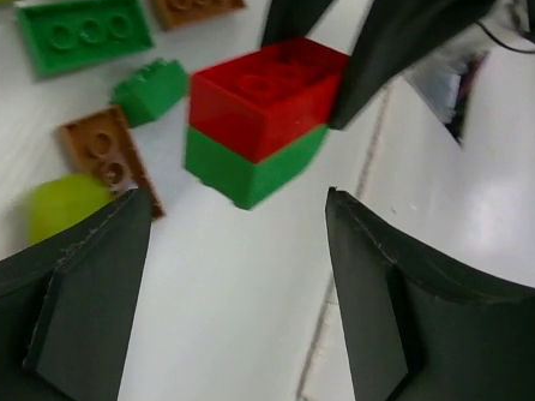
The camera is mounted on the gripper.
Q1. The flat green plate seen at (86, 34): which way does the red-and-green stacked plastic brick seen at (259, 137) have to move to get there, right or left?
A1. left

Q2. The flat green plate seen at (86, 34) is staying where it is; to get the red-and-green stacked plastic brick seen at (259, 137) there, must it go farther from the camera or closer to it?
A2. farther

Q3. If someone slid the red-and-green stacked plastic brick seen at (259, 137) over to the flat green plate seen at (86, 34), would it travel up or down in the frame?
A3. up

